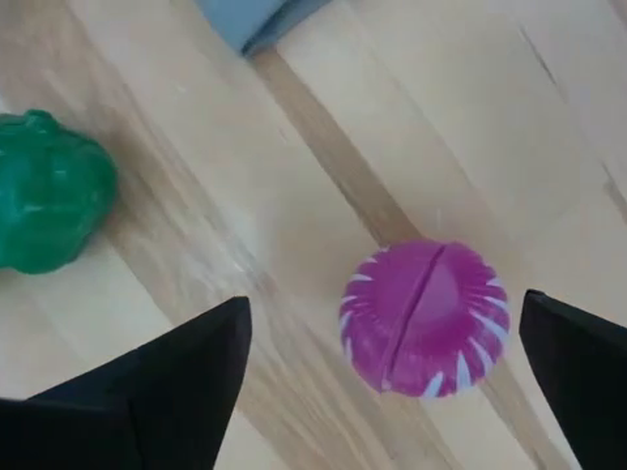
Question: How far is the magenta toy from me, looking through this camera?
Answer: 12.7 centimeters

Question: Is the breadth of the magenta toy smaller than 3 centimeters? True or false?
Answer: false

